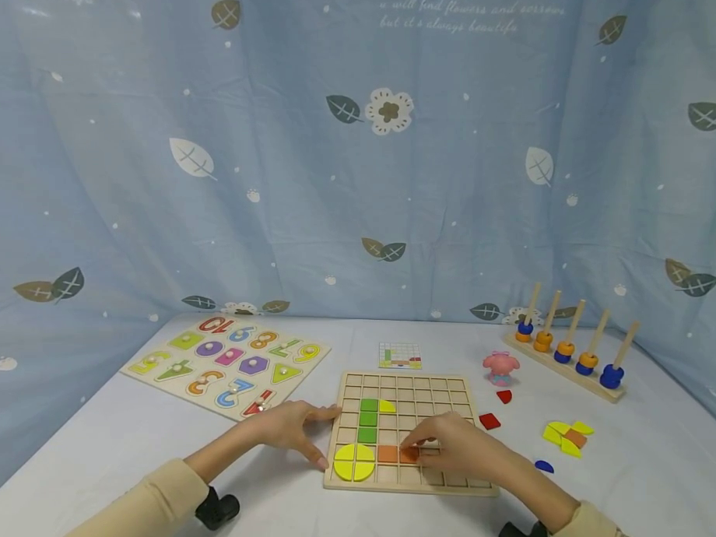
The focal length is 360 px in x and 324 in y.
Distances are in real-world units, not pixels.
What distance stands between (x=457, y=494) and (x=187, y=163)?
2.249 feet

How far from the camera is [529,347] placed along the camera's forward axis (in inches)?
27.55

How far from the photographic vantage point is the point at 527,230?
691 mm

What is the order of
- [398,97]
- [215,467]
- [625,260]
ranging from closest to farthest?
[215,467]
[398,97]
[625,260]

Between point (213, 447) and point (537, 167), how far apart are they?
67.6cm

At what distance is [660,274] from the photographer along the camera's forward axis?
2.063ft

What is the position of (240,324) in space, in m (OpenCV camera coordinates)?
(-0.247, 0.132, 0.776)

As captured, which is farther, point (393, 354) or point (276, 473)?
point (393, 354)

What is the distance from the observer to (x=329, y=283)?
2.518 feet

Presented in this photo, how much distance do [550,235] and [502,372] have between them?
0.312m

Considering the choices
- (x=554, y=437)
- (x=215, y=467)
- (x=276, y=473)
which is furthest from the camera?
(x=554, y=437)

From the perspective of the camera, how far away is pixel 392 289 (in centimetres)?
76.8

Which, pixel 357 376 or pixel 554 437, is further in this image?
pixel 357 376

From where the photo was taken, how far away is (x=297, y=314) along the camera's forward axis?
81.9 cm

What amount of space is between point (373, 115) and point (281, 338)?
0.494 metres

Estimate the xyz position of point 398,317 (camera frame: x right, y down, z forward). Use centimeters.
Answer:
(9.0, 12.2, 80.2)

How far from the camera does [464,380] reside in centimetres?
62.1

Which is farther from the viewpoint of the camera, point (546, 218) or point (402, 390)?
point (546, 218)

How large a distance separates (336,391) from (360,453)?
0.423ft

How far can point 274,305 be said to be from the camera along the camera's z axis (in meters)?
0.800

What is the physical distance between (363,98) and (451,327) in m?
0.534

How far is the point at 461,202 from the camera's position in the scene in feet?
2.227

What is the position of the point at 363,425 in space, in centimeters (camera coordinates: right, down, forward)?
(0.8, 25.7, 53.0)
